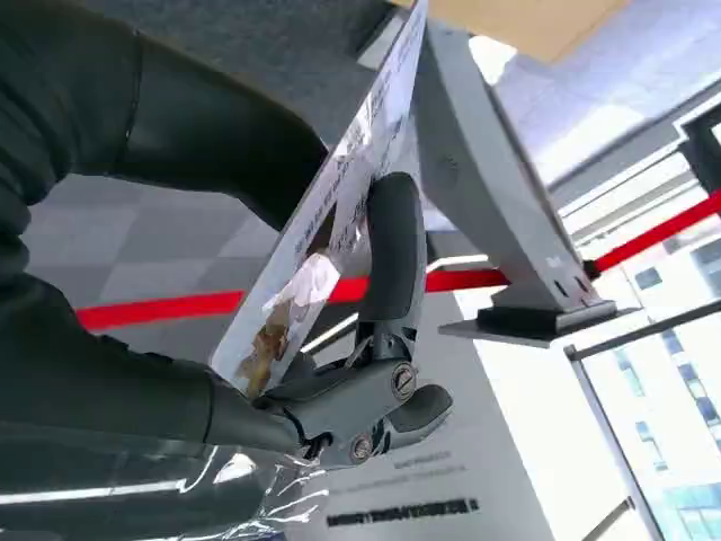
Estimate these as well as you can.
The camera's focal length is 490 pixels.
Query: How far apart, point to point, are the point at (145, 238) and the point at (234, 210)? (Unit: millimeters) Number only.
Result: 416
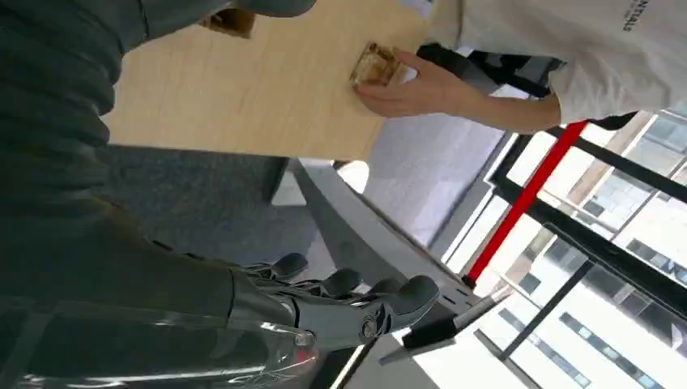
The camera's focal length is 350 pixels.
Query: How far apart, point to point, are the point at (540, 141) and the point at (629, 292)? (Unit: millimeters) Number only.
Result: 1510
